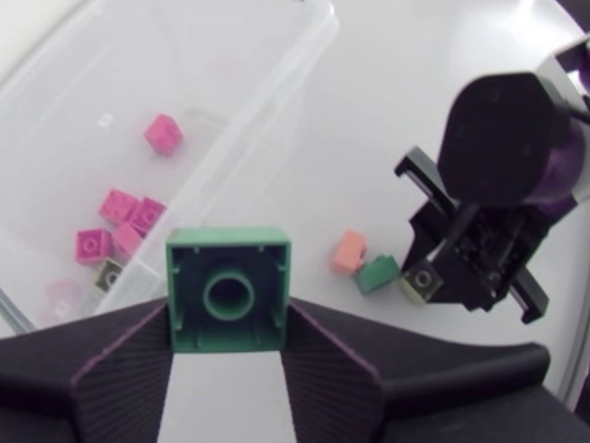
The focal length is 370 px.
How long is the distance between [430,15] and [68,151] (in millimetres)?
521

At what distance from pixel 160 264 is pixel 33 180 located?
184mm

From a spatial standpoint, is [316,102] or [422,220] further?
[316,102]

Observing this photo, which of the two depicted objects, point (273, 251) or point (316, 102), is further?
point (316, 102)

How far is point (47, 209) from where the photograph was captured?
0.272m

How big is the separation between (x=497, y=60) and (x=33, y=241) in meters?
0.615

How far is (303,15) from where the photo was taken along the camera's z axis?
0.236 m

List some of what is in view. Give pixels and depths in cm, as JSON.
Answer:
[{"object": "green brick", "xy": [228, 286], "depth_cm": 9.6}]

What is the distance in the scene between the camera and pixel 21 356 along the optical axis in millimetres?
41

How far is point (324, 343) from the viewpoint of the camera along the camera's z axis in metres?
0.069

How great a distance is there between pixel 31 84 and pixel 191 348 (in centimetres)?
24.6

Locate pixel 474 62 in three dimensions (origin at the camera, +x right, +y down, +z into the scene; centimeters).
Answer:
(26.0, -21.4, 43.5)

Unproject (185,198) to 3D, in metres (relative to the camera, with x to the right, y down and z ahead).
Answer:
(-0.050, -0.011, 0.160)

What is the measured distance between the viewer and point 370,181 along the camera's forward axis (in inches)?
14.33

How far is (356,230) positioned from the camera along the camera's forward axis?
345 mm

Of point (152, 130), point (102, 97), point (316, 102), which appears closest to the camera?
point (102, 97)

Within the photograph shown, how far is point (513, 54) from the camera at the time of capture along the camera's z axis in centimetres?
44.9

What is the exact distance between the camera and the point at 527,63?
44.3 cm
